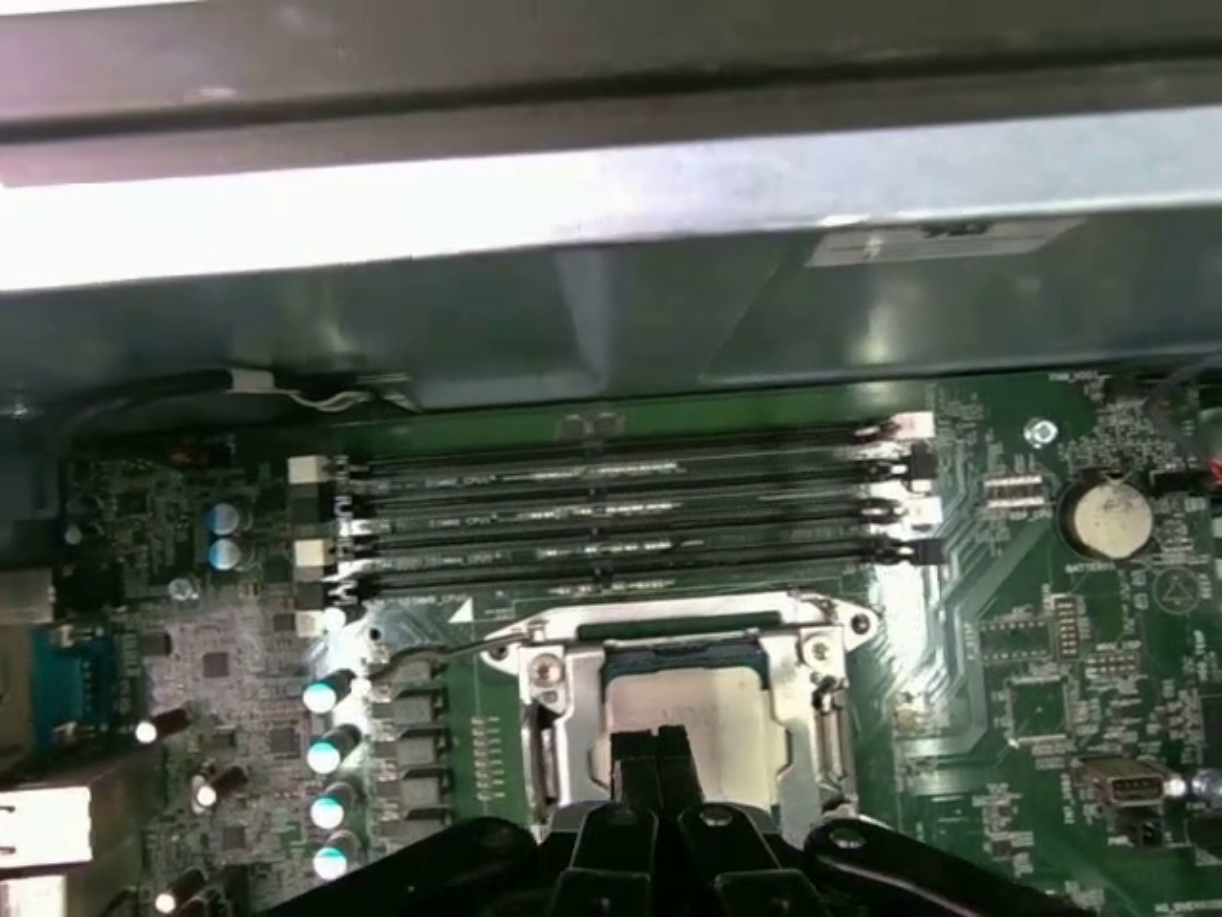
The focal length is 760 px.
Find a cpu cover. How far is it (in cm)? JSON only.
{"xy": [545, 711], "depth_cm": 19.5}
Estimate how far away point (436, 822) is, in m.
0.191
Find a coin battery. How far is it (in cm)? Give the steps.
Pixel: (1098, 511)
Edges: (1079, 553), (1129, 483)
Size in the image = √((1129 − 1079)² + (553 − 483)²) = 86 px
Real size ≈ 2.2 cm
Distance from the camera = focal length × real size / size in the image = 760 × 2.2 / 86 = 19.4 cm
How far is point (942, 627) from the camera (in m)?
0.197
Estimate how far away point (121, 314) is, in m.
0.106
